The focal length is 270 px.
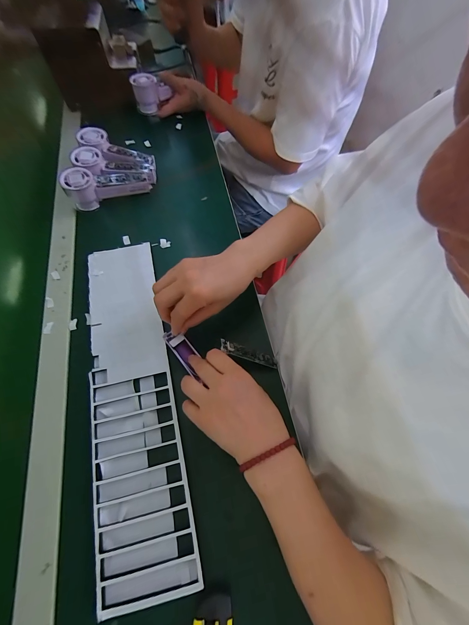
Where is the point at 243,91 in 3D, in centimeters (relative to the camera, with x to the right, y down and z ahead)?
(2.3, -52.8, 63.5)

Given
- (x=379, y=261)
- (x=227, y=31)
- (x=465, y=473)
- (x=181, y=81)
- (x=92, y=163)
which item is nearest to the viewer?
(x=465, y=473)

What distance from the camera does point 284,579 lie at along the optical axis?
0.958 ft

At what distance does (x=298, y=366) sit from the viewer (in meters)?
0.329

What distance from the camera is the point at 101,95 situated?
62.3 centimetres

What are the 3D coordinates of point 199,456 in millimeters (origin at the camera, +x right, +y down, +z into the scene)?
(-44, 182, 337)

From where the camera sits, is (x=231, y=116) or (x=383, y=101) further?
(x=383, y=101)

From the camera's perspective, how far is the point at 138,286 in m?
0.446

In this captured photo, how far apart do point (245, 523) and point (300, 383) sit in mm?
174

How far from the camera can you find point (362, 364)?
23.4 cm

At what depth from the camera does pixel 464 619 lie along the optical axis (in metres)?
0.181

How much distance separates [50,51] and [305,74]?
19.65 inches

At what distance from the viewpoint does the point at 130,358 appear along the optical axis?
39.0 centimetres

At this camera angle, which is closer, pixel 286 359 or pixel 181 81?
pixel 286 359

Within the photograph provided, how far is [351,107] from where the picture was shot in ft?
1.999

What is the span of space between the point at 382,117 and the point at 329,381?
3.519ft

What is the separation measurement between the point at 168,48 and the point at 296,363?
3.082 feet

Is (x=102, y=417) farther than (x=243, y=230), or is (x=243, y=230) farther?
(x=243, y=230)

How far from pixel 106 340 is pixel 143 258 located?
6.12 inches

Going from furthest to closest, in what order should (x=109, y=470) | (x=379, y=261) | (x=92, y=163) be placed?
(x=92, y=163) → (x=109, y=470) → (x=379, y=261)

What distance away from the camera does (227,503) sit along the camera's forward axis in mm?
320

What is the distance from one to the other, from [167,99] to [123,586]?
861 millimetres

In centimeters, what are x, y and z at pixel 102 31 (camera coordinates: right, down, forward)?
(-32.0, -68.0, 64.3)
